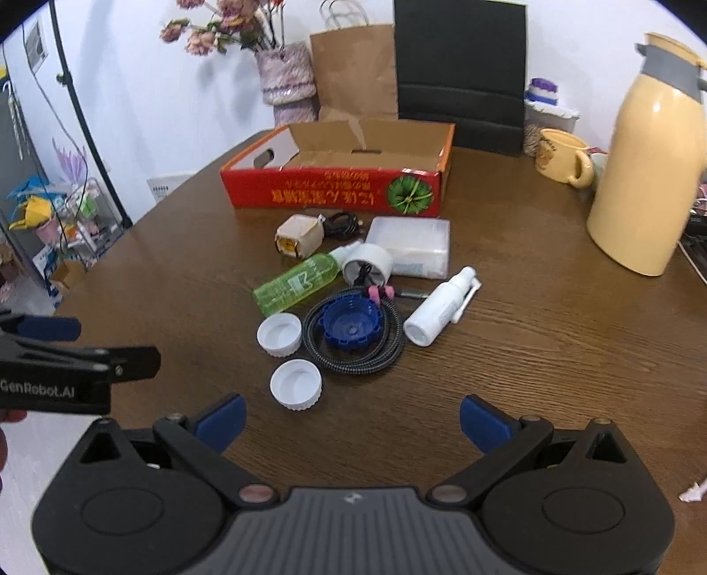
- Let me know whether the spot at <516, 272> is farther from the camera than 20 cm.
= yes
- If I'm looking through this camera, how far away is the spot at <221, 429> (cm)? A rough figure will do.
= 10
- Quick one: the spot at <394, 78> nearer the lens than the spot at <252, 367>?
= no
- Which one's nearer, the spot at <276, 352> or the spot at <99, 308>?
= spot at <276, 352>
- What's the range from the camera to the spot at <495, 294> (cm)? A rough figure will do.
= 31
